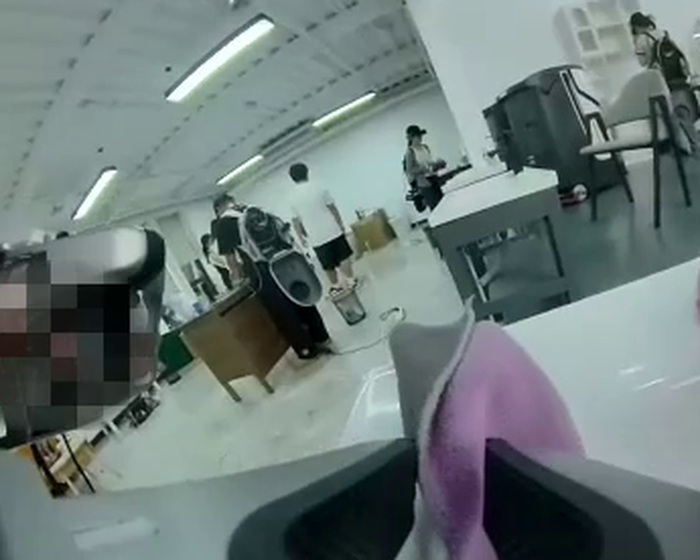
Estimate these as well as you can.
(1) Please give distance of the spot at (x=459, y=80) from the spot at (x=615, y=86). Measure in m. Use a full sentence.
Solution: Between the spot at (x=459, y=80) and the spot at (x=615, y=86), the distance is 1.82 m.
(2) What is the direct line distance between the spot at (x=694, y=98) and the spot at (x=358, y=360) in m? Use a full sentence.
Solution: The spot at (x=358, y=360) lies at a distance from the spot at (x=694, y=98) of about 3.66 m.
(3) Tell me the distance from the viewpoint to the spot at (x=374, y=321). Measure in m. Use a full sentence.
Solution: The camera sees the spot at (x=374, y=321) at a depth of 2.56 m.
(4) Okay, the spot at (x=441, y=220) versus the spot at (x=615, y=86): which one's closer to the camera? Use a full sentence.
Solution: Measured from the camera, the closer of the spot at (x=441, y=220) and the spot at (x=615, y=86) is the spot at (x=441, y=220).
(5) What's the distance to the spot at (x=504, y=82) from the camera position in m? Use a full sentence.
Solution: In camera coordinates, the spot at (x=504, y=82) has a depth of 2.51 m.
